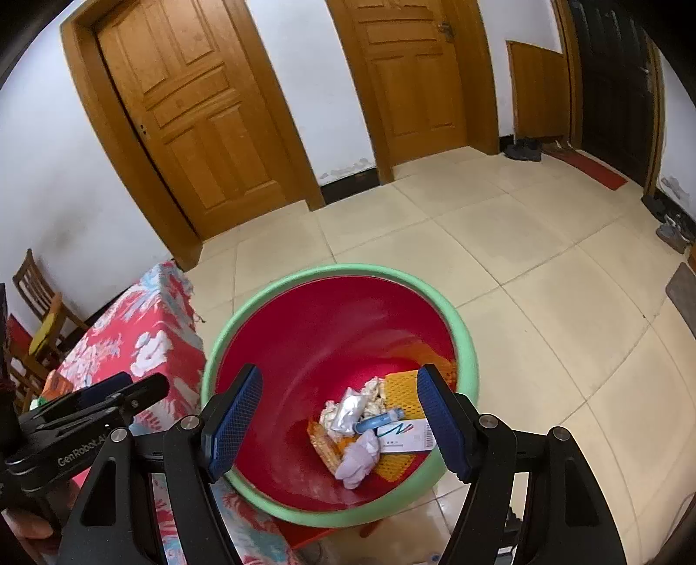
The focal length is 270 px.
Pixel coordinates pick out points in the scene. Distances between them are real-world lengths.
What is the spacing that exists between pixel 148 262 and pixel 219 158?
0.788 meters

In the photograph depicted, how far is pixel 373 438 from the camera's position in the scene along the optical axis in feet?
1.054

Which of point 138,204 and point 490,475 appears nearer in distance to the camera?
point 490,475

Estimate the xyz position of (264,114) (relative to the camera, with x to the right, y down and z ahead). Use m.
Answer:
(-0.433, -1.028, 1.210)

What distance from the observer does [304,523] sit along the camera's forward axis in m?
0.132

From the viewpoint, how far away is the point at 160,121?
1.055 meters

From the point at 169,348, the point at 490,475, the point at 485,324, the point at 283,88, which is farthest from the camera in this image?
the point at 283,88

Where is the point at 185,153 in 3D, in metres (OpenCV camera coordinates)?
(-0.944, -0.870, 1.252)

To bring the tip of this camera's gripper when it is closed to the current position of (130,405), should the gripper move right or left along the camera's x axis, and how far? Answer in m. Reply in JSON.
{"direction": "left", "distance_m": 0.130}

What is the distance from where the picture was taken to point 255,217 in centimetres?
165.5

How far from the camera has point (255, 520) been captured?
0.146 meters

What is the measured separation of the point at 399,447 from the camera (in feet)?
1.063

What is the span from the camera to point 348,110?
1145mm

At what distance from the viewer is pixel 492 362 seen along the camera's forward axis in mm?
667

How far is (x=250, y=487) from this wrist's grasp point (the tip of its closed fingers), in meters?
0.139

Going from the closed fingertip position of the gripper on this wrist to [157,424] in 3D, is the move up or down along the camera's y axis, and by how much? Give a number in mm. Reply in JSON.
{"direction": "down", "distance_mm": 77}

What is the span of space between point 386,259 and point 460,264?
294mm

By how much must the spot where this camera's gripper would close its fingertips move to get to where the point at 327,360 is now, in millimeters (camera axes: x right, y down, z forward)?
(-21, 50, 237)

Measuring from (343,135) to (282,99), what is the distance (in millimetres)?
381

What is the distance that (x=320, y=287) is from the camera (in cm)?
29.0

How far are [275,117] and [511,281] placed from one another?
1272mm

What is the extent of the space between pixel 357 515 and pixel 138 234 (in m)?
1.729

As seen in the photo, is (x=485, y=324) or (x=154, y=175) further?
(x=154, y=175)

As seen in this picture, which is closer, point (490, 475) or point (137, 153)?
point (490, 475)

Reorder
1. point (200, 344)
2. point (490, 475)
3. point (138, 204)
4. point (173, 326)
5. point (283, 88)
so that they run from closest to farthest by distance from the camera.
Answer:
point (490, 475), point (173, 326), point (200, 344), point (283, 88), point (138, 204)

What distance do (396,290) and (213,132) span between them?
5.142 ft

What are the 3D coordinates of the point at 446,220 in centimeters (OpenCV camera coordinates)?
(47.7, -35.3, 113.0)
